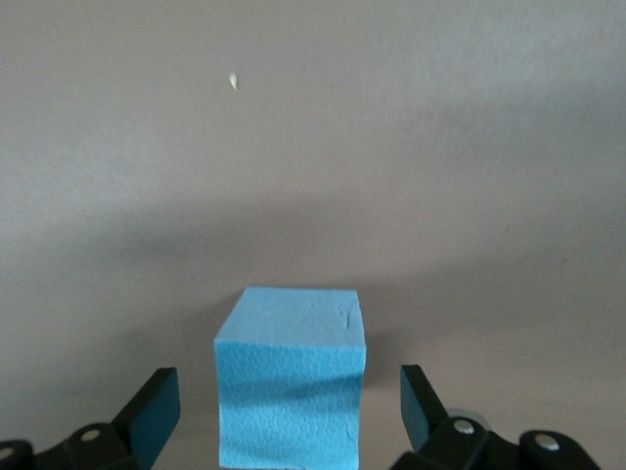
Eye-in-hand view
i need the depth for the small sky-blue matte cube located at (290, 387)
Use a full sentence.
Along the camera's viewing axis, the small sky-blue matte cube located at (290, 387) is 14.3cm out.

Tell me the distance from the viewpoint to the point located at (313, 147). Use a full sentence.
Seen from the camera, the point located at (313, 147) lies at a depth of 18.3cm.

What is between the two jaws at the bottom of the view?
A blue block

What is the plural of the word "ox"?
Oxen

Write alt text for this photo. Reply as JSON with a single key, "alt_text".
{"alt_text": "A light blue block on a plain grey surface, with a black gripper finger on each side."}

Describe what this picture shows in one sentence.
A blue foam-like block sits on a smooth grey surface between two dark gripper fingers, with a tiny white speck farther away.

